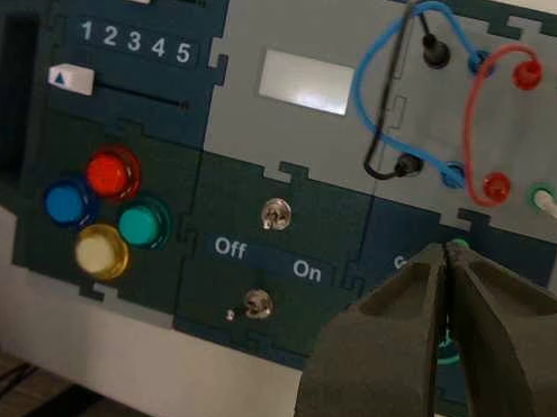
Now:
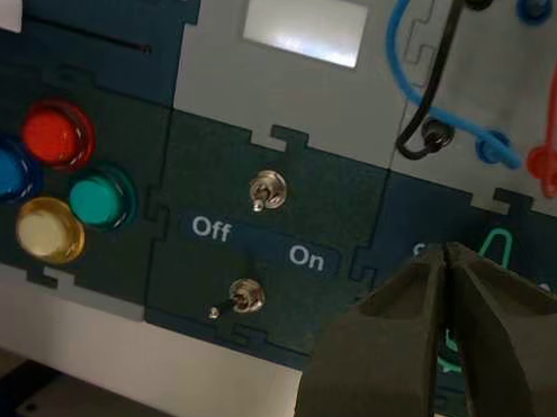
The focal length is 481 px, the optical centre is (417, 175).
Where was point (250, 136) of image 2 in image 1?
[262, 171]
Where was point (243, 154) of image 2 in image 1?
[256, 186]
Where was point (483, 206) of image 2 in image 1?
[449, 224]
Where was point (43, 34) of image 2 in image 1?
[107, 96]
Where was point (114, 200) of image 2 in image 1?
[153, 225]
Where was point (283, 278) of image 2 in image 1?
[287, 288]
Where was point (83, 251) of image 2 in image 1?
[127, 268]
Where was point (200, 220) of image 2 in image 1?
[222, 241]
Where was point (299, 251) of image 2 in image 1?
[301, 265]
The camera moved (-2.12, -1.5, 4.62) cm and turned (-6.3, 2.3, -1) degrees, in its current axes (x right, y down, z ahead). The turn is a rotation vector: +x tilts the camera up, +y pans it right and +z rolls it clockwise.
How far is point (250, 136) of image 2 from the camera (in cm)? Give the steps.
In image 1: (262, 171)
Lens distortion: small
Corrected for the turn = (262, 171) rotated by (6.3, -2.3, 1) degrees = (240, 114)
Disparity in y = 114 - 136 = -22 px
Pixels from centre = 114 - 175 = -61 px
Depth = (focal length × move down - pixels from centre × move ahead) / disparity = (481 × (-1.5) - (-61) × 4.62) / (-22) = (-721.5 - (-281.82)) / (-22) = -439.68 / (-22) = 20.0 cm
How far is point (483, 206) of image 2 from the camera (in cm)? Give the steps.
In image 1: (449, 224)
Lens distortion: small
Corrected for the turn = (449, 224) rotated by (6.3, -2.3, 1) degrees = (429, 171)
Disparity in x = 429 - 483 = -54 px
Pixels from centre = 429 - 417 = 12 px
Depth = (focal length × move right - pixels from centre × move ahead) / disparity = (481 × (-2.12) - 12 × 4.62) / (-54) = (-1019.72 - 55.44) / (-54) = -1075.16 / (-54) = 19.9 cm
